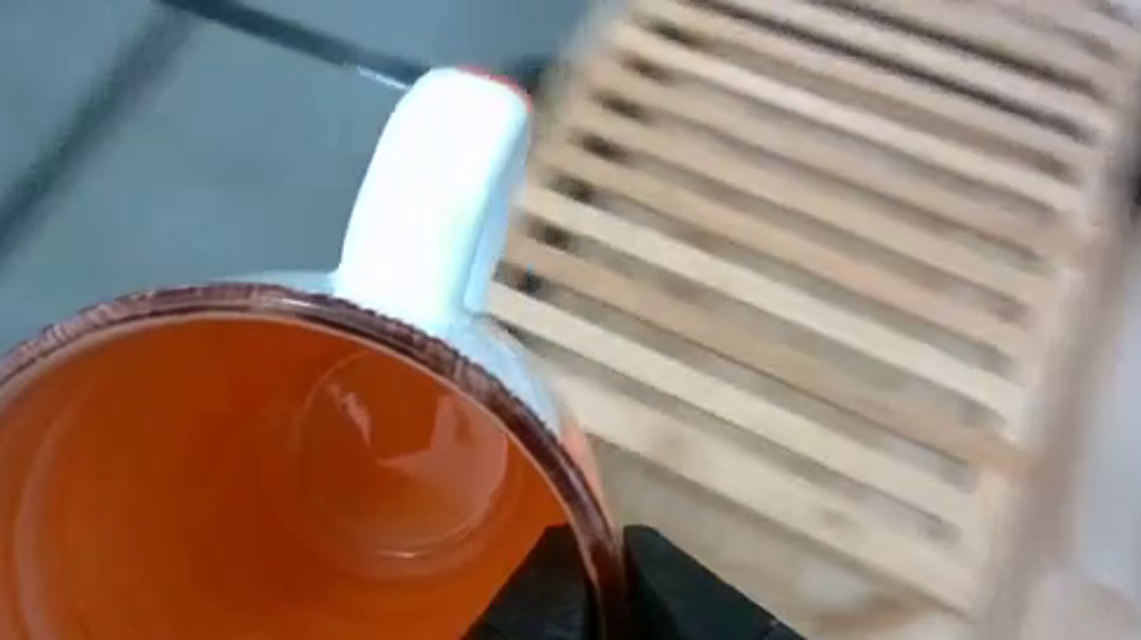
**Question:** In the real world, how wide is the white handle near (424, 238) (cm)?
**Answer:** About 2.0 cm.

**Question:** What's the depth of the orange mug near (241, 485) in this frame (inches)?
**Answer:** The camera is 5.6 in from the orange mug near (241, 485).

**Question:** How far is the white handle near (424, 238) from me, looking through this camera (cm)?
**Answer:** Maybe 10.0 cm.

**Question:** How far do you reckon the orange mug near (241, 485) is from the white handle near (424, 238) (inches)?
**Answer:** Approximately 2.7 in.

